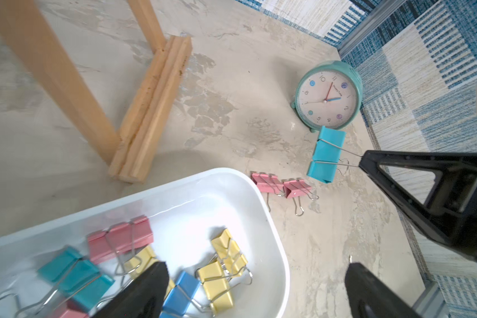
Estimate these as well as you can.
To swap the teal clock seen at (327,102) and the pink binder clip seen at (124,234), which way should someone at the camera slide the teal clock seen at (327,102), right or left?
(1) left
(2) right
(1) left
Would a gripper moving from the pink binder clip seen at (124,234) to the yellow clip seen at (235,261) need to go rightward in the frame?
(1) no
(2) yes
(2) yes
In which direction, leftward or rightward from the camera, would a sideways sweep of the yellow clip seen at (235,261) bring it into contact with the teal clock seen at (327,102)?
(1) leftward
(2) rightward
(2) rightward
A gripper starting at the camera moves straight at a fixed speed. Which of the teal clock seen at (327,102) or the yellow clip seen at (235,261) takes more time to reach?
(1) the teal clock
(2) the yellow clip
(1) the teal clock
